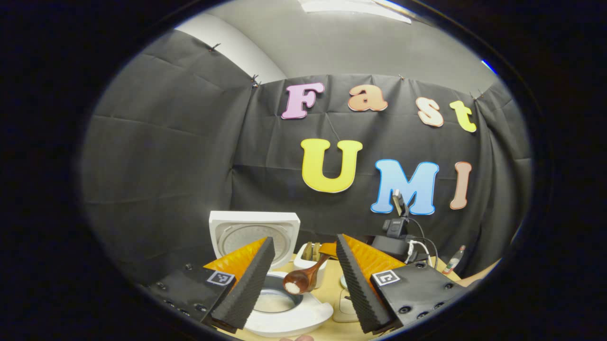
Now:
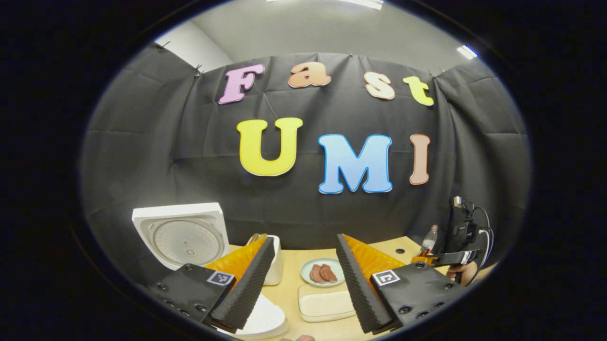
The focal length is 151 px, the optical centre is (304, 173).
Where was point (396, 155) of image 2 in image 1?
[441, 181]
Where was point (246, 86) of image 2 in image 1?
[308, 104]
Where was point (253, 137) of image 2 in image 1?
[317, 155]
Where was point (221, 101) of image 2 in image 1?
[284, 116]
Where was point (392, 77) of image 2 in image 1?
[440, 103]
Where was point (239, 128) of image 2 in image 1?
[303, 145]
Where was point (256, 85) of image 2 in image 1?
[318, 105]
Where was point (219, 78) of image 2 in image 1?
[280, 92]
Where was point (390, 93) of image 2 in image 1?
[439, 119]
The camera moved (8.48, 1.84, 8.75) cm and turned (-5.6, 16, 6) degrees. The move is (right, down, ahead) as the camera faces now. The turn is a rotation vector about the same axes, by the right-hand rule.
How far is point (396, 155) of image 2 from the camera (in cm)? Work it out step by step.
Match in image 1: (441, 181)
Lens distortion: too large to triangulate
Estimated depth: about 71.0 cm
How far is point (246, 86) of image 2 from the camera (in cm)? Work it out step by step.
Match in image 1: (308, 104)
Lens distortion: too large to triangulate
Estimated depth: about 75.4 cm
